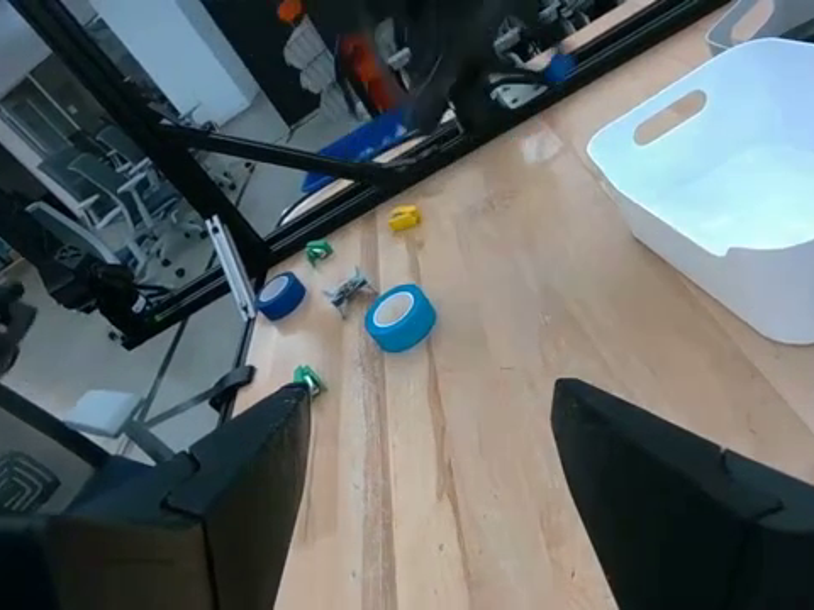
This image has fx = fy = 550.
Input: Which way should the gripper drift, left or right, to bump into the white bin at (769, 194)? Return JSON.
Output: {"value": "right"}
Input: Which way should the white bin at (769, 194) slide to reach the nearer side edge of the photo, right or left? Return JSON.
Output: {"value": "right"}
